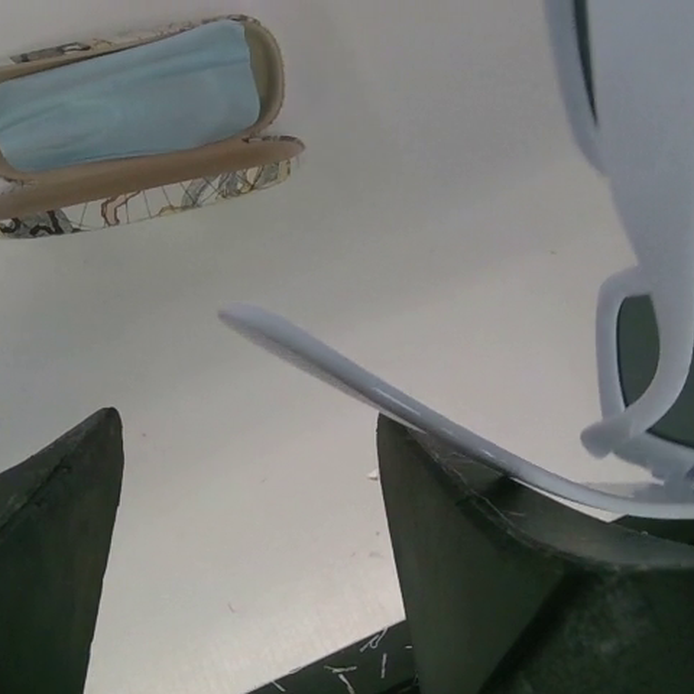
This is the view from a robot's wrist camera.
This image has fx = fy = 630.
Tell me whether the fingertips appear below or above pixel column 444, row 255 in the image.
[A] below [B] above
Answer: A
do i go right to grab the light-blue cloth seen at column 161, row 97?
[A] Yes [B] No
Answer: B
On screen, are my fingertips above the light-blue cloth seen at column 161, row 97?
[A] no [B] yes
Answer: A
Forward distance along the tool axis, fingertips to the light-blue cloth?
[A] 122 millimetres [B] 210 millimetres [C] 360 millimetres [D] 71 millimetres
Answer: B
